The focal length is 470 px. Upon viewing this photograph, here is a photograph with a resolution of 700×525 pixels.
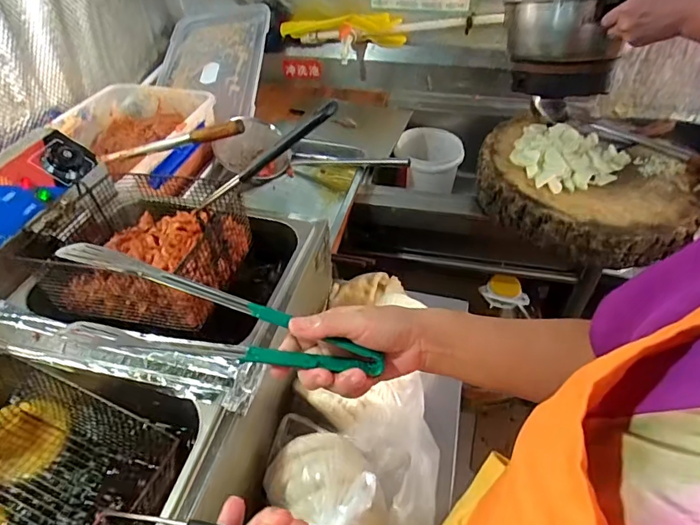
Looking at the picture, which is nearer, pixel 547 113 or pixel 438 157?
pixel 547 113

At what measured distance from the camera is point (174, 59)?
4.422 feet

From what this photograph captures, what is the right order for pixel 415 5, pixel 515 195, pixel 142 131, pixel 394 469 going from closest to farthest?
pixel 394 469, pixel 515 195, pixel 142 131, pixel 415 5

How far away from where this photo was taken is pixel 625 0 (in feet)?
2.543

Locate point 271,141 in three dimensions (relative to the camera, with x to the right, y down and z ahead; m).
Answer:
(-0.190, -0.292, 1.134)

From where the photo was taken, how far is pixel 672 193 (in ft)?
3.156

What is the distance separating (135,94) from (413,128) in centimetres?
76.9

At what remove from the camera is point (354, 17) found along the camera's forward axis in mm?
1357

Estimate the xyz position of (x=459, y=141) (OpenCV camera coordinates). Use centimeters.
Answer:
(33.0, -36.6, 142.0)

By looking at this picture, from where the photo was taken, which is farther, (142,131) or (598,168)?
(142,131)

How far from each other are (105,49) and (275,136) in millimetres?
476

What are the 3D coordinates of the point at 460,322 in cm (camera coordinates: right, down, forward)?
(10.0, 5.4, 42.4)

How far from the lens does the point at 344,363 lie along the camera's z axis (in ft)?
1.358

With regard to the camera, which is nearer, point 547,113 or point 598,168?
point 598,168

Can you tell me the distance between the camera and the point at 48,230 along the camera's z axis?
0.590 m

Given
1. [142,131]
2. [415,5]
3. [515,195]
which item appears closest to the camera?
[515,195]

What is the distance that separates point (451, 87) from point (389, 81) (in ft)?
0.631

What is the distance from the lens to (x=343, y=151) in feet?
3.652

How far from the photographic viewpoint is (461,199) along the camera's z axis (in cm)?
107.3

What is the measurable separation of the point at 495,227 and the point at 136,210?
724 mm

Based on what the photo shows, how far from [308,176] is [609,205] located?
633mm

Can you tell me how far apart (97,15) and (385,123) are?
0.787 meters

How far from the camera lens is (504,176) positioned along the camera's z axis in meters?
0.969
